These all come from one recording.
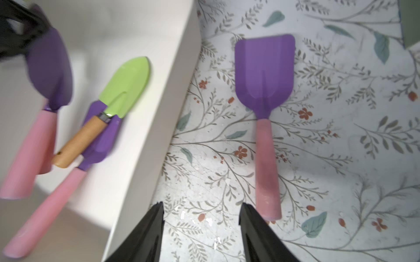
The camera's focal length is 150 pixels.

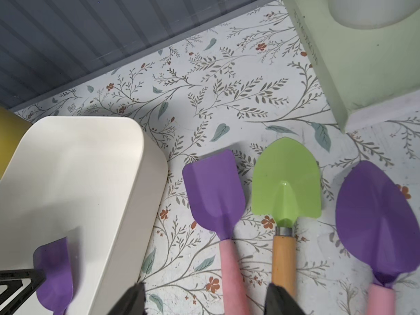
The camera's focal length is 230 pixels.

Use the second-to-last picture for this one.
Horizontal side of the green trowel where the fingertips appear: right
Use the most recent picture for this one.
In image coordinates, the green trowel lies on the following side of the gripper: right.
